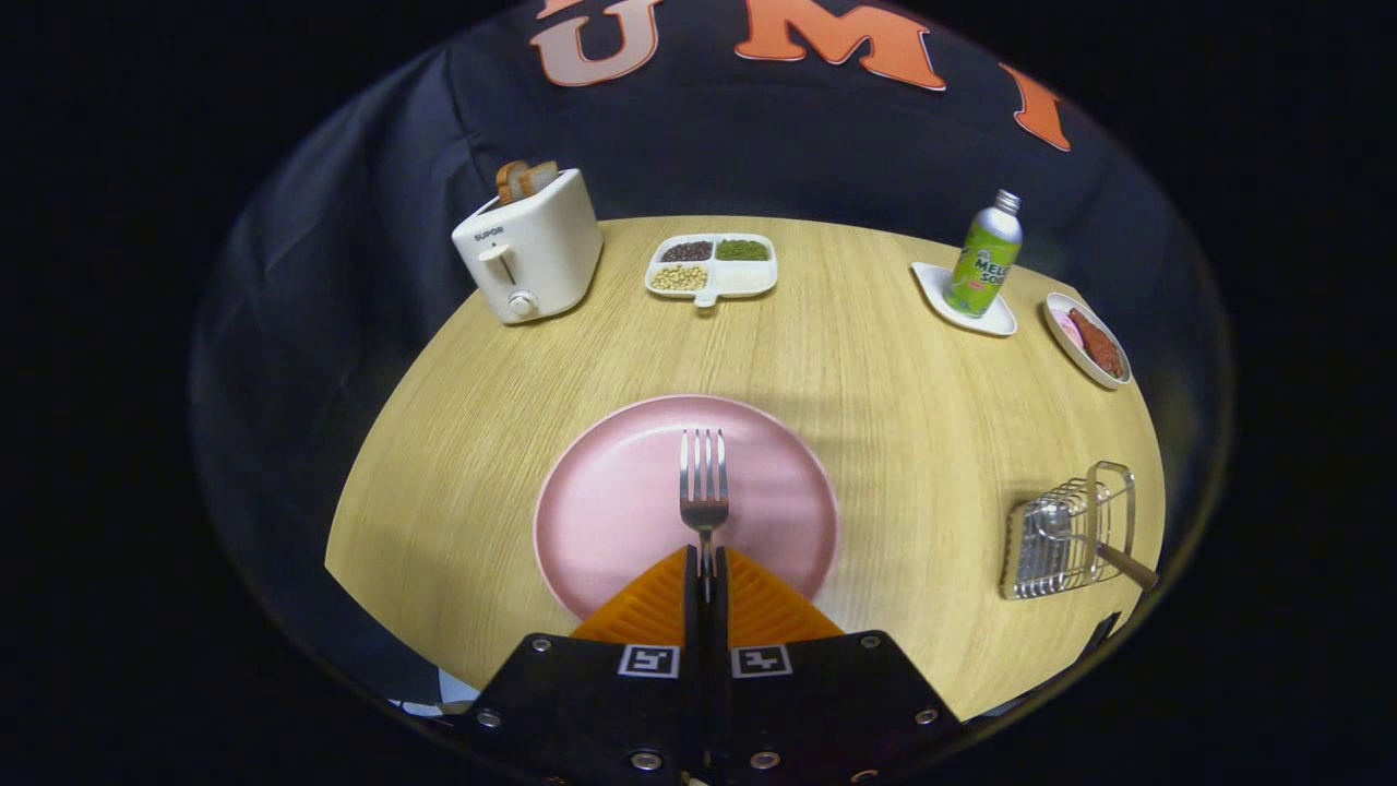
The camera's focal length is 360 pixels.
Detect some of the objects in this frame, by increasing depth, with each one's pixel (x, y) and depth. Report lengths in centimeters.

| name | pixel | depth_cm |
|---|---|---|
| pink plate | [607, 511] | 24.1 |
| bread slice | [508, 179] | 27.8 |
| bread slice | [537, 178] | 28.5 |
| white toaster | [534, 257] | 30.7 |
| white oval dish | [999, 320] | 33.4 |
| white divided tray | [726, 278] | 39.2 |

